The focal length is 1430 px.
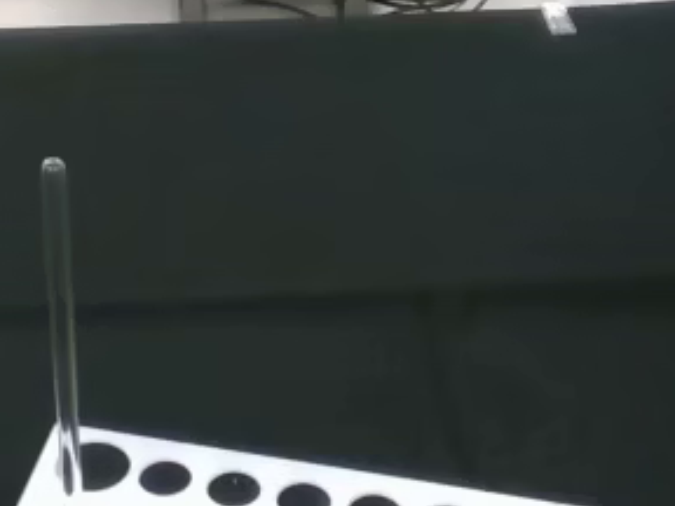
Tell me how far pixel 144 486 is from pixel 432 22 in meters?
0.597

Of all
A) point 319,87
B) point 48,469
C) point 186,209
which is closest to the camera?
point 48,469

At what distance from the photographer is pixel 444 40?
1.062 meters

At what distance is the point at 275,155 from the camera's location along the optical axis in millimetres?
929

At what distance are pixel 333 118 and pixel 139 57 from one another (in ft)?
0.520

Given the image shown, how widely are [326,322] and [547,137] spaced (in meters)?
0.245

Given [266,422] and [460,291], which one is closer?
[266,422]

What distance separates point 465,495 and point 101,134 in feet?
1.495

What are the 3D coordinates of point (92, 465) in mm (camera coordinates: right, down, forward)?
(-100, 87, 577)

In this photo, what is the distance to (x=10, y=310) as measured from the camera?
2.591ft

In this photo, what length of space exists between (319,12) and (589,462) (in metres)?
2.056

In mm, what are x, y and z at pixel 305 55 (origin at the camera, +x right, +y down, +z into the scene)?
(-23, -143, 1038)

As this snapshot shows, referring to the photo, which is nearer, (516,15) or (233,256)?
(233,256)

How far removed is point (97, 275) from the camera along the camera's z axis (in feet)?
2.687

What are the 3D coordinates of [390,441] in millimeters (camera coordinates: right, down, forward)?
(27, 95, 724)

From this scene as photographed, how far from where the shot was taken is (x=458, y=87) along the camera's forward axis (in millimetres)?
1010

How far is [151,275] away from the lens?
0.821 metres

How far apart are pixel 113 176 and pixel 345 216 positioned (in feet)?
0.494

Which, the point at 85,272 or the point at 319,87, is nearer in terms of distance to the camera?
the point at 85,272

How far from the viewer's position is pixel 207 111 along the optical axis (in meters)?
0.970

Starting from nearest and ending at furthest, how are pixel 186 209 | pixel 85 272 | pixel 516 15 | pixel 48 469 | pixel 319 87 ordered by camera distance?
pixel 48 469
pixel 85 272
pixel 186 209
pixel 319 87
pixel 516 15

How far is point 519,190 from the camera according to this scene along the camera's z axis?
2.986ft

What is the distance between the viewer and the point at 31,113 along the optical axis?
958mm
